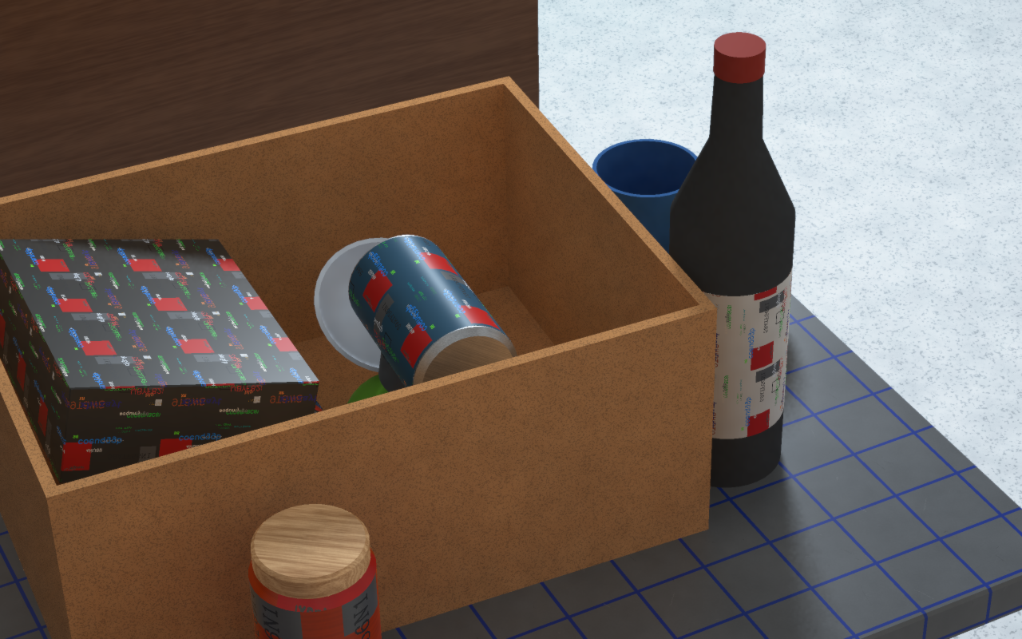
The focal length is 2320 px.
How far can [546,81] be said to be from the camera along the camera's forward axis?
335.4cm

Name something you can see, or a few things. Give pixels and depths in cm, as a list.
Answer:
- bottle (740, 263): 138.3 cm
- box (140, 350): 133.5 cm

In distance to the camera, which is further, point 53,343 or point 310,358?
point 310,358

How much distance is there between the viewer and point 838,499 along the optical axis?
1474 millimetres

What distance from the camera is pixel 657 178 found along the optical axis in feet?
5.55

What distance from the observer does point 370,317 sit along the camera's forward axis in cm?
139.8

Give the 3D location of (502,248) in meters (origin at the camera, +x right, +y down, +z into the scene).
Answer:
(-0.006, -0.050, 1.646)

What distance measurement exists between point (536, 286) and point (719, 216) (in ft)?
0.86

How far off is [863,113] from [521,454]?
200.8cm

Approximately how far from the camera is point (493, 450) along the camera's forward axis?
1341 mm

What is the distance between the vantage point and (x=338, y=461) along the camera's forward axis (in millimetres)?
1297

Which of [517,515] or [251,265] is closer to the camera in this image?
[517,515]

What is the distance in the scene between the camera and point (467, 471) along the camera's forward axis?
52.81 inches

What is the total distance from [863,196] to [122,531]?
6.474 feet

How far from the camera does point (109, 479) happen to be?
1237mm

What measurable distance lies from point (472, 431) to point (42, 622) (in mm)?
294

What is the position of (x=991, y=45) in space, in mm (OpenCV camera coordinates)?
(706, -402, 3412)

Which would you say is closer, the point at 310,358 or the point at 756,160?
the point at 756,160
